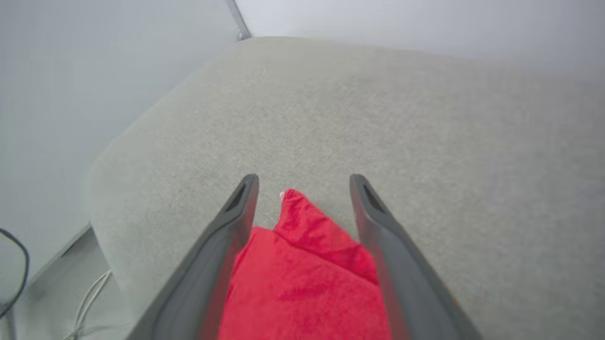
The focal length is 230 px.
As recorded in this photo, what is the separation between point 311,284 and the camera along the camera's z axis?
0.530 feet

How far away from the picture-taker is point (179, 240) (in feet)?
0.844

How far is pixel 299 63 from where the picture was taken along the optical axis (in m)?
0.406

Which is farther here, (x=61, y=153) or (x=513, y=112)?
(x=61, y=153)

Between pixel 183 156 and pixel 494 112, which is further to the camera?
pixel 183 156

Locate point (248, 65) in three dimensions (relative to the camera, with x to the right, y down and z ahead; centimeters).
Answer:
(-10.3, -20.1, 45.5)

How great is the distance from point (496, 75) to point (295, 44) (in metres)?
0.352

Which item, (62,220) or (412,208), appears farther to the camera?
(62,220)

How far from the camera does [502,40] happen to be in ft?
1.329

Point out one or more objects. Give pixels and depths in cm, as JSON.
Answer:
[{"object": "garment", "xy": [303, 265], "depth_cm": 16.8}]

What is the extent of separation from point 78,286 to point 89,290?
0.207 ft

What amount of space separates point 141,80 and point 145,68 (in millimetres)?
39

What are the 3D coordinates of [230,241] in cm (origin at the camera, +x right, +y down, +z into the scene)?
(-2.3, 2.4, 7.6)

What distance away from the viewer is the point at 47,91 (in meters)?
0.567

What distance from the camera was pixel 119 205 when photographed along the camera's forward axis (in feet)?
1.082

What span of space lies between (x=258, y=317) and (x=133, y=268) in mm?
193

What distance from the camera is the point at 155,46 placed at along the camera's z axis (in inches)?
27.73

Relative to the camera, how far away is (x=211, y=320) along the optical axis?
0.201 feet
